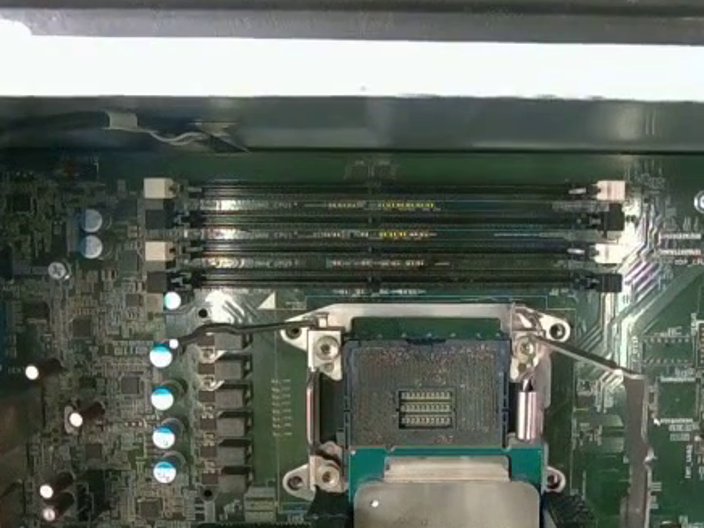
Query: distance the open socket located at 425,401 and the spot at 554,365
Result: 4.9 centimetres.
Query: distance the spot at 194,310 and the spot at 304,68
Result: 17.1 centimetres.
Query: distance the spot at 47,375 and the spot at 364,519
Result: 14.2 centimetres.
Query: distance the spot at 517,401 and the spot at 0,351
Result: 18.5 centimetres.
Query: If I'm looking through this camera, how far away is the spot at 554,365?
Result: 22.8 centimetres.
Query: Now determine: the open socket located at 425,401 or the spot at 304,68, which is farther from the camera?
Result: The open socket located at 425,401.
